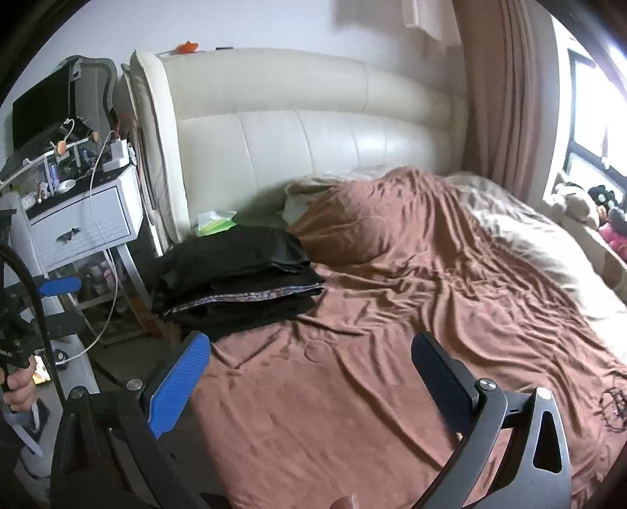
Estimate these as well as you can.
measured distance point (294, 239) to the pants at (235, 266): 204 millimetres
depth reading for point (253, 177): 800 millimetres
depth to the pants at (235, 266): 439 millimetres
distance from camera to point (106, 340): 848 millimetres
distance camera to point (168, 284): 414 millimetres
